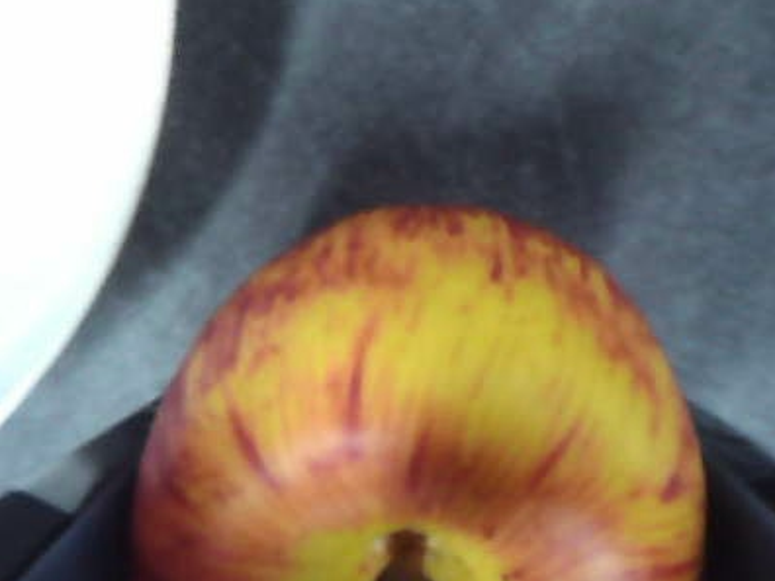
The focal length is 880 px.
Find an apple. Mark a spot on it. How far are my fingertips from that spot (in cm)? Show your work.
Where the fingertips would meet: pixel (419, 410), depth ≈ 13.4 cm
Apple: pixel (425, 433), depth ≈ 8.3 cm
Ahead = object depth − fingertip depth = 8.3 − 13.4 = -5.1 cm
Right of the fingertips ≈ 0.1 cm
Down from the fingertips ≈ -0.8 cm
Total distance = √(ahead² + right² + down²) = √((-5.1)² + 0.1² + (-0.8)²) = 5.2 cm
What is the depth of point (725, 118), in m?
0.14
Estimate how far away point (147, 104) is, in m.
0.12
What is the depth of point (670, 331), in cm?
15.4
